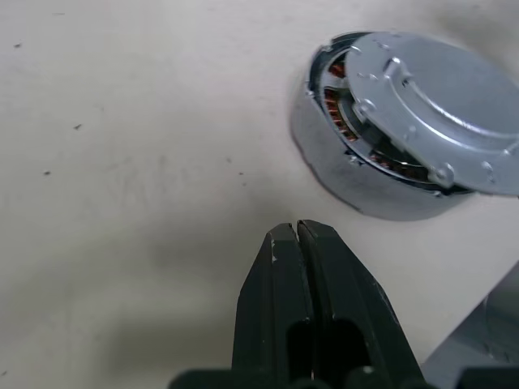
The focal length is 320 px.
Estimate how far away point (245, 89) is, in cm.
15.3
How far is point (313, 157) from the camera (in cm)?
14.0
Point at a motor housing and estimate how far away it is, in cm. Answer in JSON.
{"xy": [356, 173], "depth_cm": 12.7}
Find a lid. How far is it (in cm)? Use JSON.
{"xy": [442, 110], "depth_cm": 11.9}
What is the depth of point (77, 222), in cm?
10.9
